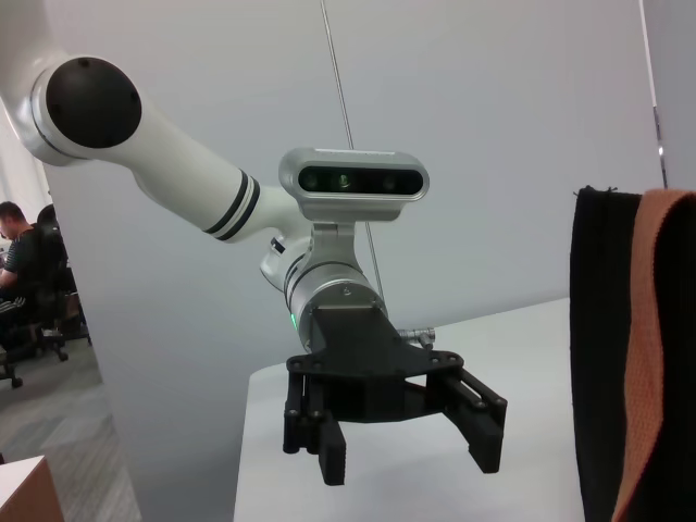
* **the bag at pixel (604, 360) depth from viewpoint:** 13.2 inches
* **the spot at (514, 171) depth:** 34.8 inches
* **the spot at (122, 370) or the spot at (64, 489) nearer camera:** the spot at (122, 370)
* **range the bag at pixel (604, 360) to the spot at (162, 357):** 26.5 inches
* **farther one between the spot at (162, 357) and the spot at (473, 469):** the spot at (162, 357)
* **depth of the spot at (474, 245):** 35.3 inches
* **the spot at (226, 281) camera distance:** 34.4 inches
